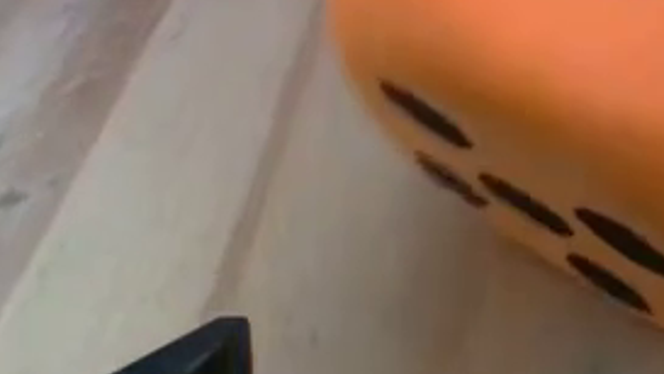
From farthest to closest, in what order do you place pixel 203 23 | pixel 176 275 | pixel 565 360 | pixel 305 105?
pixel 203 23 > pixel 305 105 > pixel 176 275 > pixel 565 360

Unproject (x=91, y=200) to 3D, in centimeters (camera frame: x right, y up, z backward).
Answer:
(-5.3, -0.3, -18.3)

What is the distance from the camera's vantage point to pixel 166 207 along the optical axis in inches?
7.03

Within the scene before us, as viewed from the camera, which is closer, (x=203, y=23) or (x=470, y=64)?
(x=470, y=64)

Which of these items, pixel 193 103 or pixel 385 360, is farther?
pixel 193 103

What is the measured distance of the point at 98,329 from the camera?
0.522 ft

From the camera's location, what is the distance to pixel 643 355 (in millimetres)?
137

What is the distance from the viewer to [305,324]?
15.3 centimetres

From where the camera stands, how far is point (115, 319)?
16.0cm

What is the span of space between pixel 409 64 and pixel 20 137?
5.49 inches

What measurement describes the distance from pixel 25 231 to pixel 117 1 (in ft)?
0.280

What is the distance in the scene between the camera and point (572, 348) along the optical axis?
0.140 metres

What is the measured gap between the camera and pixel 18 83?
0.217m

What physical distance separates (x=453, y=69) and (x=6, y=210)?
133 mm

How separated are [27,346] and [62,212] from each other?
0.113 ft

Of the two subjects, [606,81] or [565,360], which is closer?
[606,81]

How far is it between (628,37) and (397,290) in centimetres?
8.8

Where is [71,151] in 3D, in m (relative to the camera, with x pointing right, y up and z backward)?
(-0.061, 0.008, -0.195)

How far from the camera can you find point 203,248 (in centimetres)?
16.9

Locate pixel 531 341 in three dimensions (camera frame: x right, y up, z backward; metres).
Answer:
(0.037, -0.029, -0.142)

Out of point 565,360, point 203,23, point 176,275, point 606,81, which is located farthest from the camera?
point 203,23

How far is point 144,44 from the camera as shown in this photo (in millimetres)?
221

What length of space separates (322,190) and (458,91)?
0.090 meters
